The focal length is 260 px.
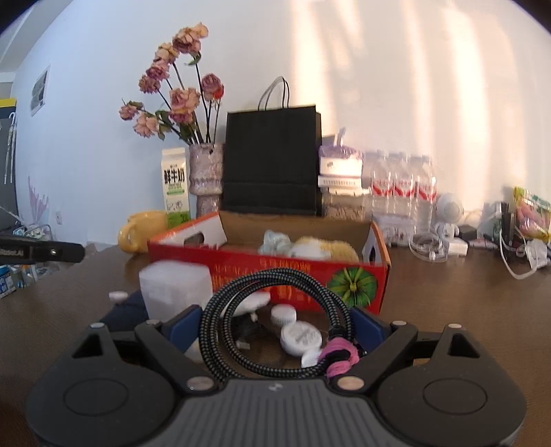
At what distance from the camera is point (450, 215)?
569 millimetres

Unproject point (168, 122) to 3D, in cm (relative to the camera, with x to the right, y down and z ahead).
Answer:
(-33.2, -38.7, 66.8)

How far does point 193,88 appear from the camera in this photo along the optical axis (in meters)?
0.545

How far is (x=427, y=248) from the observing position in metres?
0.518

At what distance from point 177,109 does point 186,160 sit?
0.541 feet

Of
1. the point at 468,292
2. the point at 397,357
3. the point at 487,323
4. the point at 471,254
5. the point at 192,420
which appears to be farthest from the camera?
the point at 471,254

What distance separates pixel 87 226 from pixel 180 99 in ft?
3.349

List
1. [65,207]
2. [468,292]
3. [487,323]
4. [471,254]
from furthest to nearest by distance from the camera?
[65,207] > [471,254] > [468,292] > [487,323]

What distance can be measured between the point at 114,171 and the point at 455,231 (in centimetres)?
132.0

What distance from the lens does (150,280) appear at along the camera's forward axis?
0.675 feet

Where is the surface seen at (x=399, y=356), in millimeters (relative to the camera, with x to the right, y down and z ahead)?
(39, 34, 69)

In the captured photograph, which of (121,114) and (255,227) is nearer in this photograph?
(255,227)

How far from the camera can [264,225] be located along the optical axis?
0.535 meters

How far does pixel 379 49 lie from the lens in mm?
537

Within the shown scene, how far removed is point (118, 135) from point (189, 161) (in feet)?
1.772

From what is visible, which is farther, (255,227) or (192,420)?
(255,227)

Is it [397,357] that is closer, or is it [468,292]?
[397,357]

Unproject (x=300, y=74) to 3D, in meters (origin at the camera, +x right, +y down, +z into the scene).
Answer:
(0.069, -0.517, 0.634)

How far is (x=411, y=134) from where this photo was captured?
23.59 inches

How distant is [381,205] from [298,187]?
0.745ft

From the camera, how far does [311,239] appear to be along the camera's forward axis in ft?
1.262

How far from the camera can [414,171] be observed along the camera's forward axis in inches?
23.78

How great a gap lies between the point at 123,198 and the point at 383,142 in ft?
3.400
